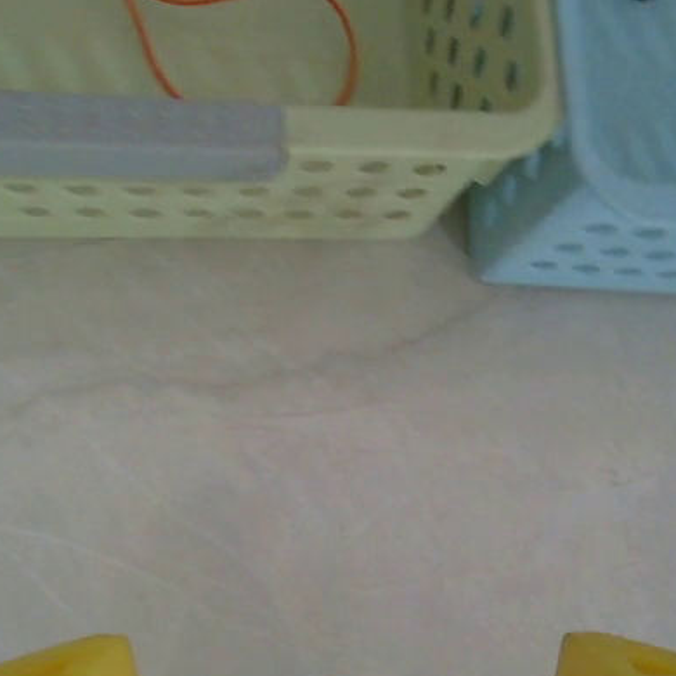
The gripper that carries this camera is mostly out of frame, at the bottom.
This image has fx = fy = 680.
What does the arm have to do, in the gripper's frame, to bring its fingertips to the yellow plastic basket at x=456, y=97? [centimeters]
Right: 3 cm / up: 7 cm / forward: 15 cm.
